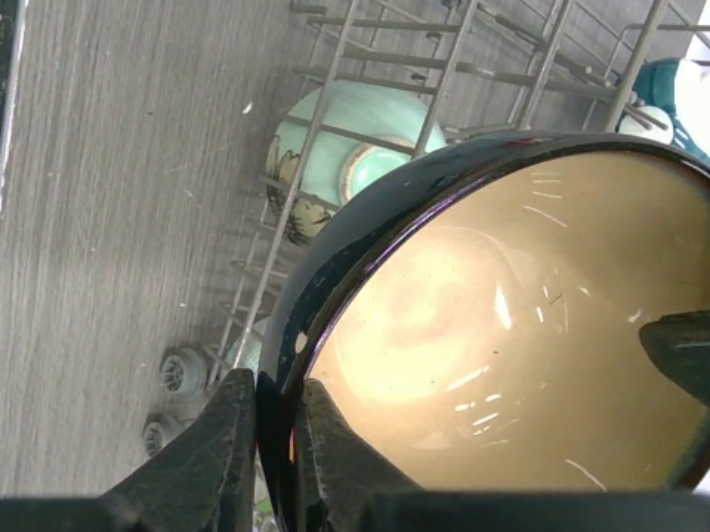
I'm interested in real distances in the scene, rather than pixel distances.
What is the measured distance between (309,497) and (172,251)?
36.8 centimetres

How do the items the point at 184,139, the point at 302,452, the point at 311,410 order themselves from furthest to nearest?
1. the point at 184,139
2. the point at 311,410
3. the point at 302,452

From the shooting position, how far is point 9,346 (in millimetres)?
364

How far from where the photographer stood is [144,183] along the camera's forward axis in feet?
1.29

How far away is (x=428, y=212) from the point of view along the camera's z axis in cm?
11.9

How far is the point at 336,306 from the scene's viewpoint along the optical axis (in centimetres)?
11.6

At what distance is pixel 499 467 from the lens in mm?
192

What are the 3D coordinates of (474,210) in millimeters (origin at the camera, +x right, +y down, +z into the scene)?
(31, -14, 175)

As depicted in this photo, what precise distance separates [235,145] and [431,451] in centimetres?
29.2

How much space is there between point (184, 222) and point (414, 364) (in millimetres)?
265

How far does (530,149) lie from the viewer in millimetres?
125

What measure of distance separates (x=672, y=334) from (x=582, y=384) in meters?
0.04

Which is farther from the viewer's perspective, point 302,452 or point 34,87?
point 34,87

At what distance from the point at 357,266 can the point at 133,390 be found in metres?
0.36

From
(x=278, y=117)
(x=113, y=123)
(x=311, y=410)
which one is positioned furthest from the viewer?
(x=278, y=117)

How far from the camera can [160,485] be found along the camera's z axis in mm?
77

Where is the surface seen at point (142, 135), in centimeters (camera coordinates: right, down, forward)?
(-13.0, -8.0, 38.3)

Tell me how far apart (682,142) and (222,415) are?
0.56 metres

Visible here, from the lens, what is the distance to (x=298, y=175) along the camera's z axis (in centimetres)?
36.8

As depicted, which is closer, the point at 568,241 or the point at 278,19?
the point at 568,241

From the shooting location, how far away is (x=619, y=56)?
69.0 cm

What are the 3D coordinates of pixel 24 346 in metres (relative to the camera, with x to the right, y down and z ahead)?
(-0.203, 0.049, 0.370)

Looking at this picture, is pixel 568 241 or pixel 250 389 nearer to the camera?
pixel 250 389
